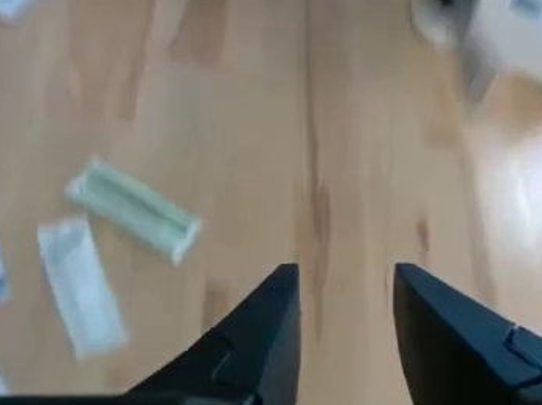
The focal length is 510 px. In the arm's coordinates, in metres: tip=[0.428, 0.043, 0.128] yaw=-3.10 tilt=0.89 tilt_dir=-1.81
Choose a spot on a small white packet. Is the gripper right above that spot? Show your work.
Small white packet: at (75, 275)
Spot straight below the gripper: (232, 382)
Gap right in the image ≈ -0.072 m
Gap up in the image ≈ 0.040 m
Image right, in the arm's axes = (cos(yaw), sin(yaw)) = (cos(-3.10), sin(-3.10)) = (-0.999, -0.042)
Image up, in the arm's axes = (-sin(yaw), cos(yaw)) = (0.042, -0.999)
Move = gap right × image right + gap up × image up = -0.072 × (-0.999, -0.042) + 0.040 × (0.042, -0.999) = (0.074, -0.037) m
Target = tip + move = (0.428, 0.043) + (0.074, -0.037) = (0.502, 0.006) m
Distance to move = √(0.074² + (-0.037)²) = 0.083 m
Lined up (within 0.02 m)? 0.083 ≥ 0.02, so no
